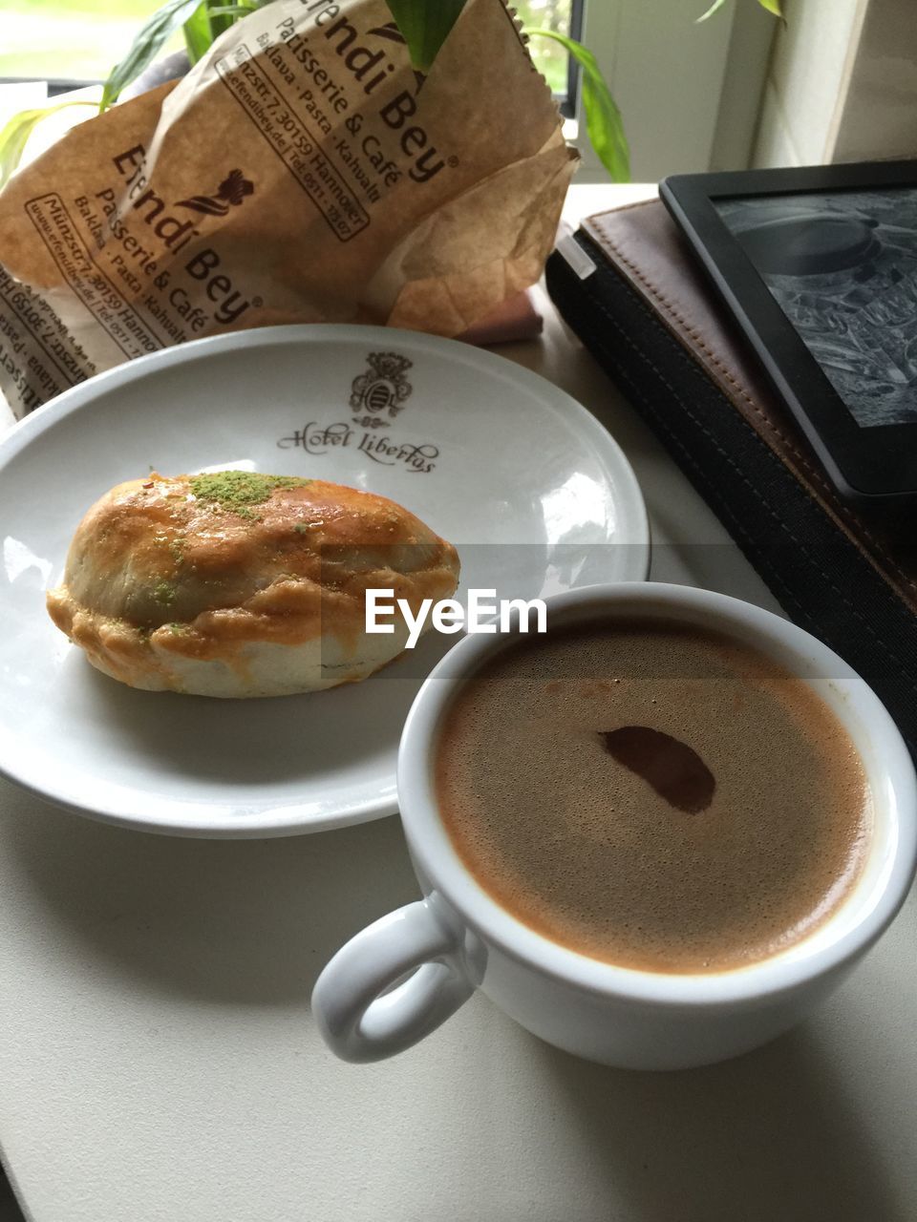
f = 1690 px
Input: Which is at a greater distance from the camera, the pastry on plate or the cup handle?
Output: the pastry on plate
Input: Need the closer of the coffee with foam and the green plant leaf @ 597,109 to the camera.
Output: the coffee with foam
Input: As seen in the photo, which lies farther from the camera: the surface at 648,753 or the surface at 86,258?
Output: the surface at 86,258
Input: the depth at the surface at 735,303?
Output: 490 millimetres
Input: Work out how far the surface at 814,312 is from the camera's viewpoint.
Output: 486 millimetres
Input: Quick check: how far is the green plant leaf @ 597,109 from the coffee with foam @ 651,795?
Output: 344 millimetres
